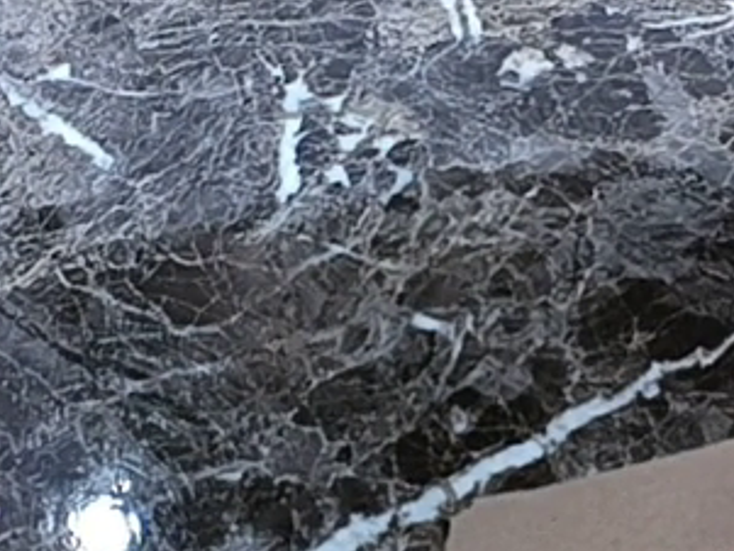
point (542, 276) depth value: 213 millimeters
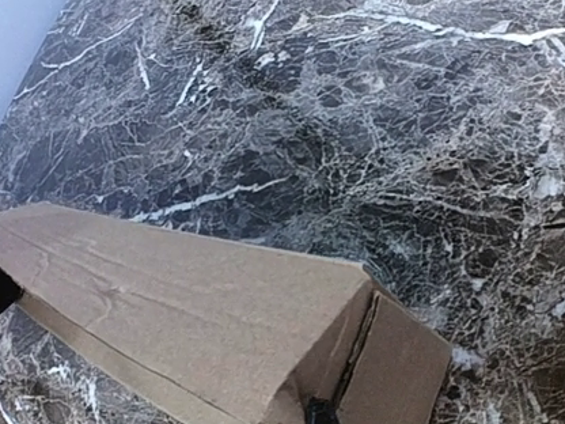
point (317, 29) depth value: 289 millimeters
